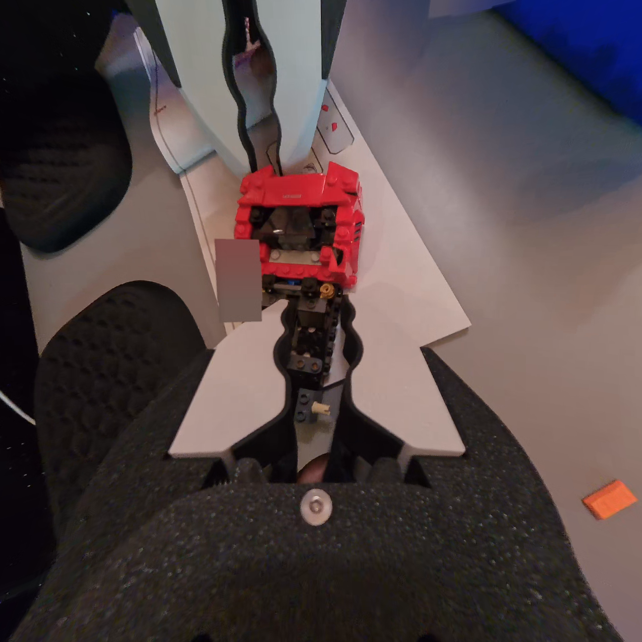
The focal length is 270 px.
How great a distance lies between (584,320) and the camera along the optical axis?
122 mm

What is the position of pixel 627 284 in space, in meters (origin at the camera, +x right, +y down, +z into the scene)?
(0.137, -0.016, 0.120)

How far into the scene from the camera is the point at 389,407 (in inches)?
2.87

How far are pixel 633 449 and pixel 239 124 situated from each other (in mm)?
227

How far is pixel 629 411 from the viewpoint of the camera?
112 millimetres

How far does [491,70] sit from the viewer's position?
0.154 metres

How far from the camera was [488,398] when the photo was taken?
12.8 centimetres

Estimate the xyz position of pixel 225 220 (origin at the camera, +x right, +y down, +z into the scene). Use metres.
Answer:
(-0.067, -0.071, 0.189)

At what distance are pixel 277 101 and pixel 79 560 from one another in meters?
0.170

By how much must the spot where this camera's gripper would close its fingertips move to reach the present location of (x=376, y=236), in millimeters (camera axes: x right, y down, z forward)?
(33, -40, 13)

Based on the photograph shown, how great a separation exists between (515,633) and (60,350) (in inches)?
10.11

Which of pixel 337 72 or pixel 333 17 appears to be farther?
pixel 337 72

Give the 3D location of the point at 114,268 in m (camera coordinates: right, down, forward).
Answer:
(-0.163, -0.042, 0.213)

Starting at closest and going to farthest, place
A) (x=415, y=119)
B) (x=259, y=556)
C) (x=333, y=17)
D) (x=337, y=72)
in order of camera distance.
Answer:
(x=259, y=556) < (x=333, y=17) < (x=415, y=119) < (x=337, y=72)

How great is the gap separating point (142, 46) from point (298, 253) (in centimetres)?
28.4

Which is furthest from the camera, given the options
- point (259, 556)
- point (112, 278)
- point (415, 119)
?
point (112, 278)

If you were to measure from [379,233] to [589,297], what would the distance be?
0.338ft

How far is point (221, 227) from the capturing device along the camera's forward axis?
0.189 metres

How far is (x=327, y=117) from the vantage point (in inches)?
7.07

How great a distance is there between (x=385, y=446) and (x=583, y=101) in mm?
199

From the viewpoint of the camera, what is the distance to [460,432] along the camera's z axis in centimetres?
6.7

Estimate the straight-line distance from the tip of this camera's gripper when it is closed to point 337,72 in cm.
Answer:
16.6

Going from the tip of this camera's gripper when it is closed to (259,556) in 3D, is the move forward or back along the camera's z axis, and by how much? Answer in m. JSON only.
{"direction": "back", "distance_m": 0.100}

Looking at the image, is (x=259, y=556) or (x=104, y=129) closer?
(x=259, y=556)

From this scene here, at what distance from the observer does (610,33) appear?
113 mm

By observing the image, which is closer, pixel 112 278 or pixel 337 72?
pixel 337 72

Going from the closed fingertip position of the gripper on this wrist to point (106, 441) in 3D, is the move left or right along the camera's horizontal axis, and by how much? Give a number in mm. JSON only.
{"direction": "left", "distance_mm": 127}
